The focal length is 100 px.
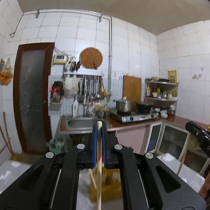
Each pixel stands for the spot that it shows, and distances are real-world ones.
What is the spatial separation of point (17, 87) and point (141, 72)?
2263 millimetres

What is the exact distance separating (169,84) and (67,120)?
189.6cm

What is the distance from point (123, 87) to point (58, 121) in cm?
121.5

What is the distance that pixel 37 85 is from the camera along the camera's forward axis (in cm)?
120.3

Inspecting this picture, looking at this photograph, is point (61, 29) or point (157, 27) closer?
point (61, 29)

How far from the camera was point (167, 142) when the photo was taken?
1.356m

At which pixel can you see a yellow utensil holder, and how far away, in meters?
(107, 187), 0.232 meters

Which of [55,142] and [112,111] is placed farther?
[112,111]

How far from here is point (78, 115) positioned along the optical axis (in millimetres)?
1464

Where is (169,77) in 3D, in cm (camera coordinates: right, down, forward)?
(144.6, -59.0, 182.2)

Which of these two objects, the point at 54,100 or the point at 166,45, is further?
the point at 166,45

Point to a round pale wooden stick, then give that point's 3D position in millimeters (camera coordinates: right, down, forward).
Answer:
(98,161), at (-6, 69, 107)

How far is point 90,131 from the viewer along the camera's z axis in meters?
0.964

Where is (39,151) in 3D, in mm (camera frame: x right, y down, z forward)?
(-1141, 833, 1340)

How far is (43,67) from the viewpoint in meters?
1.191

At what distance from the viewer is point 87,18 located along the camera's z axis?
4.187 feet

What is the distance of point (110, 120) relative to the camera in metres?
1.336

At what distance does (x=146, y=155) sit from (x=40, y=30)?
1915mm

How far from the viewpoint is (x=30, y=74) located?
1135 millimetres
